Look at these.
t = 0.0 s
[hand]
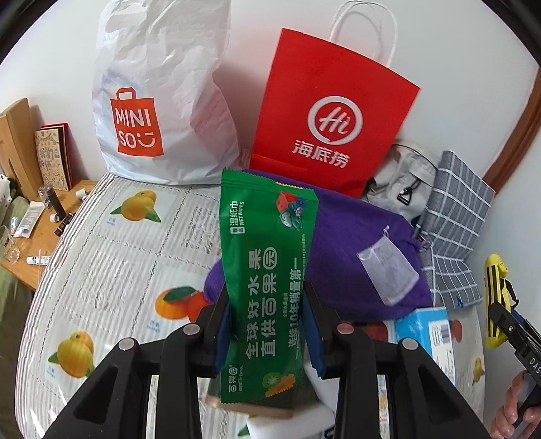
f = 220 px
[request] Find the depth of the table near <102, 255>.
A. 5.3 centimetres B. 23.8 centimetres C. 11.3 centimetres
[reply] B
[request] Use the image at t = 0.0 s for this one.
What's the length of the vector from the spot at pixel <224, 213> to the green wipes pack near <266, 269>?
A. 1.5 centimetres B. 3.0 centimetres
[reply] B
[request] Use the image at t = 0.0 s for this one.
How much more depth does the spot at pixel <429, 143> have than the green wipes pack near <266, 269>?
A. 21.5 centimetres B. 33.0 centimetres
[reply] B
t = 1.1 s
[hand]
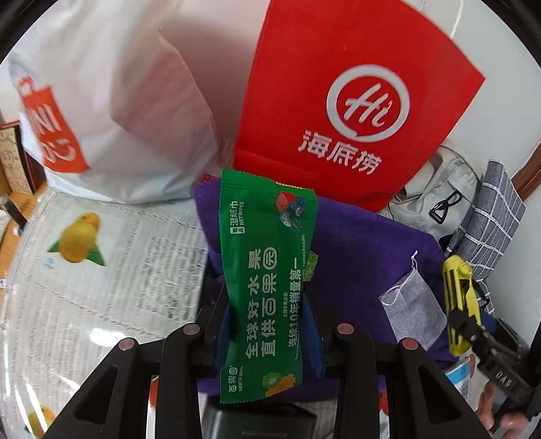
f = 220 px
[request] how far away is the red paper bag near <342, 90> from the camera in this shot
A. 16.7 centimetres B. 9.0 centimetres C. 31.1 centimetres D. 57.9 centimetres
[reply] A
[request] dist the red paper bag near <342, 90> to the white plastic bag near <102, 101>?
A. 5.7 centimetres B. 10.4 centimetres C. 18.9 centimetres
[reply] C
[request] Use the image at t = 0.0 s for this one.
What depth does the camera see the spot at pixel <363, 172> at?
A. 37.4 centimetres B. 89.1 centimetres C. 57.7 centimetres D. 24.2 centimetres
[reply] A
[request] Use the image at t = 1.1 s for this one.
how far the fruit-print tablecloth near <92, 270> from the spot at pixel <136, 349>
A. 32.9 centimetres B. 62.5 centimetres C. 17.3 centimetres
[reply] C
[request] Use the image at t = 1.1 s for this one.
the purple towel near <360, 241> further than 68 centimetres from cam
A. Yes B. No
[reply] B
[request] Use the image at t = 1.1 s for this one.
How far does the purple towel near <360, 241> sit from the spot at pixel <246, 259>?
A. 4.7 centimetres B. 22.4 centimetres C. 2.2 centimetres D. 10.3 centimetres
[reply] B
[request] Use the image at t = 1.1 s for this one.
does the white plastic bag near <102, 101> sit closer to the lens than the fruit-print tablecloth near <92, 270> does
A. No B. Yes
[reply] B
